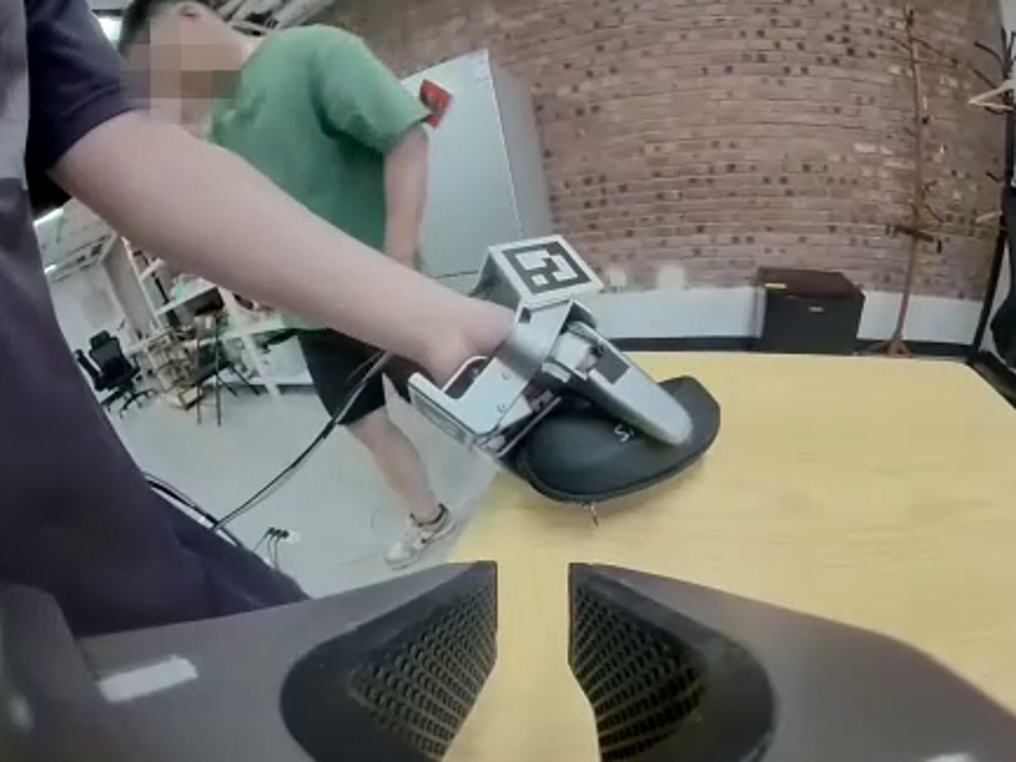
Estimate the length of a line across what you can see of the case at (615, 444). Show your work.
Physical size ≈ 15.1 cm
Endpoints: (508, 465), (718, 424)
Apparent size = √((718 - 508)² + (465 - 424)²) = 214 px
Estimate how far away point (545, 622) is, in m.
0.195
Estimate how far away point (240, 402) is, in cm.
228.3
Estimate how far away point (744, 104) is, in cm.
120.1
